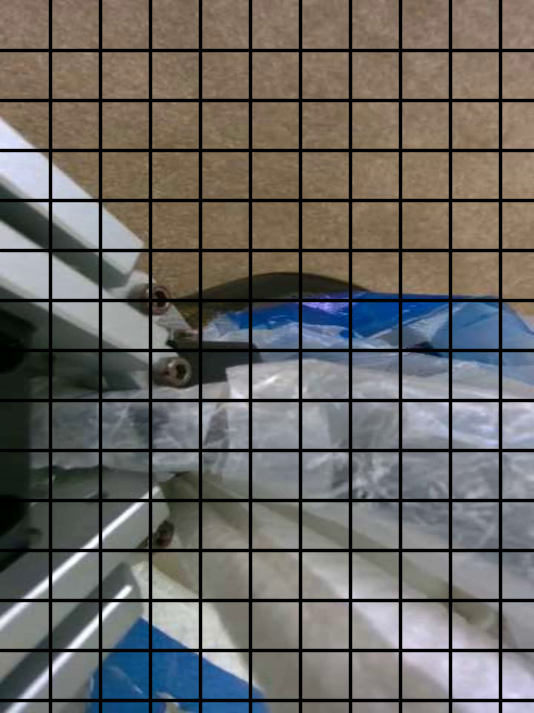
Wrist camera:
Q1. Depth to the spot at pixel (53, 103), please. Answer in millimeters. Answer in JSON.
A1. {"estimate_mm": 284}

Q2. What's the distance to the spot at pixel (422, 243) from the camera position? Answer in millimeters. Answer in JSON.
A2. {"estimate_mm": 419}

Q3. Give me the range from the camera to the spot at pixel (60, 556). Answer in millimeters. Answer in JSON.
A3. {"estimate_mm": 68}

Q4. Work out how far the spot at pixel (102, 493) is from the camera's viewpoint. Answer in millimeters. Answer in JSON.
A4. {"estimate_mm": 88}

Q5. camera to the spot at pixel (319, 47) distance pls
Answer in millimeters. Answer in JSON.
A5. {"estimate_mm": 326}

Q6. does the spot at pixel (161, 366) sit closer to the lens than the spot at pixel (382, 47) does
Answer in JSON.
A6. {"estimate": true}

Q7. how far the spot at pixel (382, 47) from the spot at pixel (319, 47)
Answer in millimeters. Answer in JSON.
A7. {"estimate_mm": 51}

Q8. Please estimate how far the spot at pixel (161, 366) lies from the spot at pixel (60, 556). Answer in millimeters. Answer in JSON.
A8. {"estimate_mm": 49}

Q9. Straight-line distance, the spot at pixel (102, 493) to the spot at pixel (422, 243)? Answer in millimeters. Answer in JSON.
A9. {"estimate_mm": 405}

